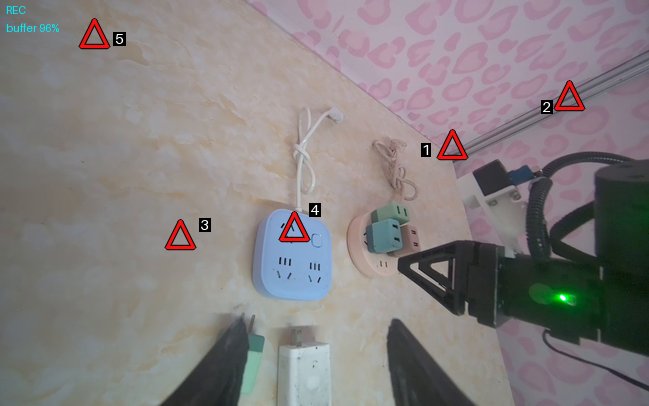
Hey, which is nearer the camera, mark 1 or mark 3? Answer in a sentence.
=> It's mark 3.
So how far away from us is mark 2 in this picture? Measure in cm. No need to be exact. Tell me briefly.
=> 59 cm from the camera.
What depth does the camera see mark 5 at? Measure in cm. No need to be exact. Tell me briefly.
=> Looks like 25 cm.
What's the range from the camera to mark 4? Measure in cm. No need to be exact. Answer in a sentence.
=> I'd say 28 cm.
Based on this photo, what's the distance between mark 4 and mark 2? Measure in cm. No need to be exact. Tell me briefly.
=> About 81 cm.
